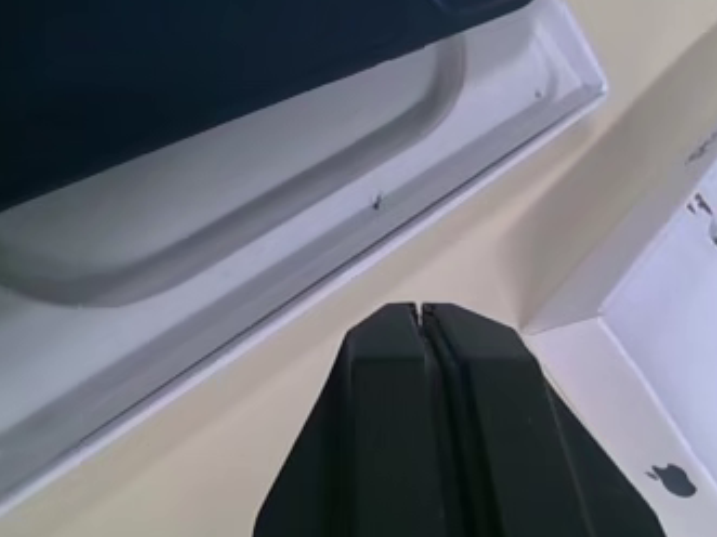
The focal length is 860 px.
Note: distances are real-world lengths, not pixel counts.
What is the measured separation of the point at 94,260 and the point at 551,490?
107mm

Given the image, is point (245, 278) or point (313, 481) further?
point (245, 278)

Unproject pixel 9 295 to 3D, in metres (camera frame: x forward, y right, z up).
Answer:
(0.144, -0.060, -0.005)

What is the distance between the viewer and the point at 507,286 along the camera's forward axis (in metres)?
0.197

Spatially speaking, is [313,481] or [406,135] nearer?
[313,481]

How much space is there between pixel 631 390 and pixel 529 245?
0.134ft

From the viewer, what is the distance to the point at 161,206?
158mm

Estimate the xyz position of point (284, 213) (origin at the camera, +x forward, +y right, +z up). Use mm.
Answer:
(171, -15, 11)

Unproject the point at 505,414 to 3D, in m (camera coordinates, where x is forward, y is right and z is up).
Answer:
(0.071, 0.012, -0.012)

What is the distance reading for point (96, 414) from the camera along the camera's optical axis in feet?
0.487

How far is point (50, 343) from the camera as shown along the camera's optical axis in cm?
14.6

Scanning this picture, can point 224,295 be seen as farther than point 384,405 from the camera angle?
Yes

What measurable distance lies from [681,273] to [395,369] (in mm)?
172

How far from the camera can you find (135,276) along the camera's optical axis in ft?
0.503

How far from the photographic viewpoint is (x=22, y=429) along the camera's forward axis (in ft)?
0.465

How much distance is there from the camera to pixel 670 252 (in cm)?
22.7

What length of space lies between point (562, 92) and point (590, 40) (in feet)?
0.072

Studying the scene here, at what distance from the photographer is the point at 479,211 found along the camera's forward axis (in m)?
0.197

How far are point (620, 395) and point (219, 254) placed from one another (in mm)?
93

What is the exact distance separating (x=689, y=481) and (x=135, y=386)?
123mm

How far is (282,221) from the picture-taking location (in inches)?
6.70
